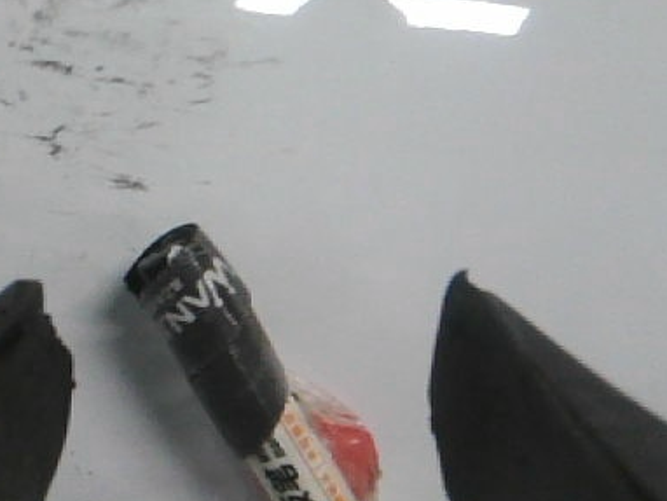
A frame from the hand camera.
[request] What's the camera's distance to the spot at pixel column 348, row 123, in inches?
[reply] 7.7 inches
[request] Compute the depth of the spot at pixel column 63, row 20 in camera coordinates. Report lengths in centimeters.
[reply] 17.8 centimeters
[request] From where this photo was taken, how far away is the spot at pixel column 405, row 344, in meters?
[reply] 0.212 meters
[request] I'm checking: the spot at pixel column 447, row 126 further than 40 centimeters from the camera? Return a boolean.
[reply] false
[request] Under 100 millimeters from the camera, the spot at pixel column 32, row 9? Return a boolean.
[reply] false
